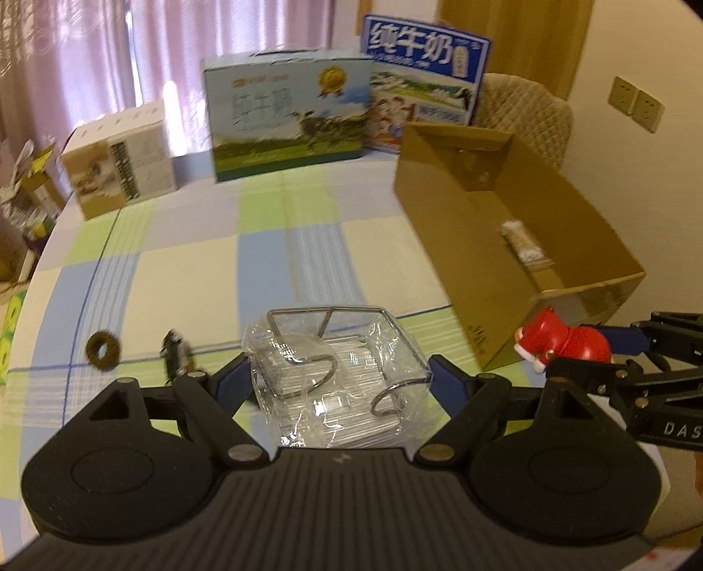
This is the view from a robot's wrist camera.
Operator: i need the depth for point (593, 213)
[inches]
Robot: Roughly 13.6 in.
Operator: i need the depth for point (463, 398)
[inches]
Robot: Roughly 4.2 in.
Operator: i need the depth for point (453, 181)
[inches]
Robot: Roughly 13.3 in.
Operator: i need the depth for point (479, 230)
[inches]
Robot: Roughly 11.9 in.
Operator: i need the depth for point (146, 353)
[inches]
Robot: Roughly 12.2 in.
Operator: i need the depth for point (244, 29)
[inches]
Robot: Roughly 40.2 in.
